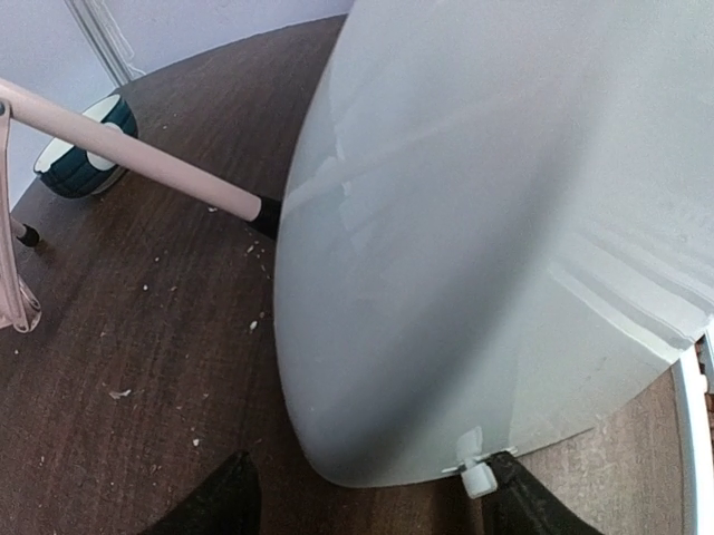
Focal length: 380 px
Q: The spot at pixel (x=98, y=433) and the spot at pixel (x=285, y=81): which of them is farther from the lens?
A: The spot at pixel (x=285, y=81)
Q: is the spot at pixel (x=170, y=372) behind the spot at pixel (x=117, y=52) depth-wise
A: No
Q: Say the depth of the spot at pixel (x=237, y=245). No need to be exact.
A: Around 8 inches
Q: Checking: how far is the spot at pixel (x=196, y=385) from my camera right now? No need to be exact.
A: Around 6 inches
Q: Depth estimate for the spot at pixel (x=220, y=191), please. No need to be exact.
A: Around 6 inches
